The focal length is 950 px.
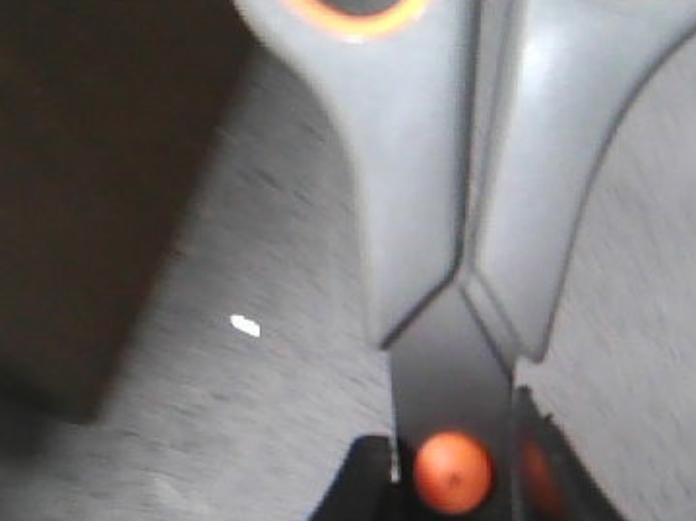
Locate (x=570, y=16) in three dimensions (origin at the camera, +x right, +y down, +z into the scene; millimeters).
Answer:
(21, -23, 89)

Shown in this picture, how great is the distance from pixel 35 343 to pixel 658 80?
0.298m

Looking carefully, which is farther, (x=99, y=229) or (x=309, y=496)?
(x=309, y=496)

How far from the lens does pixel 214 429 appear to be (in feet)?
1.262

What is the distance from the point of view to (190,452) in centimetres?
38.1

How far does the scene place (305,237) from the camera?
414mm

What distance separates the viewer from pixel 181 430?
38.5cm

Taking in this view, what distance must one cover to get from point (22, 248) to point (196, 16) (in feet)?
0.384

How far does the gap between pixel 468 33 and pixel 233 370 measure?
31.2 cm

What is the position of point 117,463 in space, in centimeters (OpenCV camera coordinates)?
(-8.8, 7.8, 38.0)

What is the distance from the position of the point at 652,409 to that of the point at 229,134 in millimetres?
217

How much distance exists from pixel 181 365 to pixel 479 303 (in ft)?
1.015

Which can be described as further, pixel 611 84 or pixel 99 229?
pixel 99 229

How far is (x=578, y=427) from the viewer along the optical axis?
382 millimetres

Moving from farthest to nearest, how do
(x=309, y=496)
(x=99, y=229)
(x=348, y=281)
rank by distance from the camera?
(x=348, y=281)
(x=309, y=496)
(x=99, y=229)

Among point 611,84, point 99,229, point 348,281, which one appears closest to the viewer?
point 611,84

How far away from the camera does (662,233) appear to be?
1.351 ft

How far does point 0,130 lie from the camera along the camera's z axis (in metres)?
0.254

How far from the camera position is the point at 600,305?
400 millimetres

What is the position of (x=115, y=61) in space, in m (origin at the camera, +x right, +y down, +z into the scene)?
(-0.071, -0.061, 0.302)

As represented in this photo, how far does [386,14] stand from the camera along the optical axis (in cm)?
9.3

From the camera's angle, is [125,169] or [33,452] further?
[33,452]
